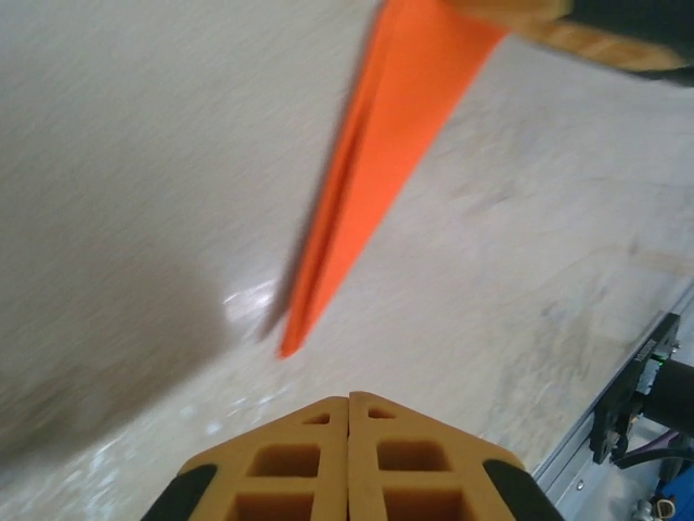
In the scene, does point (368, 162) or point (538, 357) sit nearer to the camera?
point (368, 162)

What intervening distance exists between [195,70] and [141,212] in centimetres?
3.1

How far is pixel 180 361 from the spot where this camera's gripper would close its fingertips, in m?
0.04

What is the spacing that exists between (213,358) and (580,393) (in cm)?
31.3

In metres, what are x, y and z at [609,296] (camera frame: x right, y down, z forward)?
(0.195, 0.029, 0.306)

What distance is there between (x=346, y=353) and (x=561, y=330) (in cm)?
18.0

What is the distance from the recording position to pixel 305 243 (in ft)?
0.37

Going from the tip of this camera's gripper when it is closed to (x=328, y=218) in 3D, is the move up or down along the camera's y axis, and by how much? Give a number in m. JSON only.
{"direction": "up", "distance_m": 0.045}

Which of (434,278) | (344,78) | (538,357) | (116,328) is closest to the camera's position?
(116,328)

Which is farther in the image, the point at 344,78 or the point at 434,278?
the point at 434,278

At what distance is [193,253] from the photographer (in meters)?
0.09

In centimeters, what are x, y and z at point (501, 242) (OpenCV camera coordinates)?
(6.9, -0.7, 18.3)

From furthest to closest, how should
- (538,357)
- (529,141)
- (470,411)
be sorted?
(538,357) > (470,411) > (529,141)

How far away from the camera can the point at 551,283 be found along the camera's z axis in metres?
0.23

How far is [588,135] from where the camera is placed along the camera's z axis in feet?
0.70

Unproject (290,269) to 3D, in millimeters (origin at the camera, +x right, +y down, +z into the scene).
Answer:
(-14, 3, 112)

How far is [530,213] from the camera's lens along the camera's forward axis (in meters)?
0.19

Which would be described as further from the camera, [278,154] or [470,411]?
[470,411]

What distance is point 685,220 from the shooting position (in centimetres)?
40.8

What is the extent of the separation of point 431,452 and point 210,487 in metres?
0.04

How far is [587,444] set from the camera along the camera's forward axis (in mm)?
376

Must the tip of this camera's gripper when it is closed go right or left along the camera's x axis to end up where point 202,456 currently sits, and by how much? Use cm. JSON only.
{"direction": "left", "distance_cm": 2.3}

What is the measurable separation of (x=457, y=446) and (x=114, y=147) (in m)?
0.08

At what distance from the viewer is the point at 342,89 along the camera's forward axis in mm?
109

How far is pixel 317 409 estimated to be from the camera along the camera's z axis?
83 millimetres

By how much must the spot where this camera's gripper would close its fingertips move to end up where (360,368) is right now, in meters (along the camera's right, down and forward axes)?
(0.005, 0.003, 0.048)

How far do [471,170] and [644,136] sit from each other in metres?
0.19
